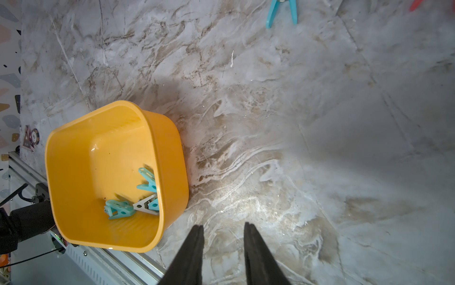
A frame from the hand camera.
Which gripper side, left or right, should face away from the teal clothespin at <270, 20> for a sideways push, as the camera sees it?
left
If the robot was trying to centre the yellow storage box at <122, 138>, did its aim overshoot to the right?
yes
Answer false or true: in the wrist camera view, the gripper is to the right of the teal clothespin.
false
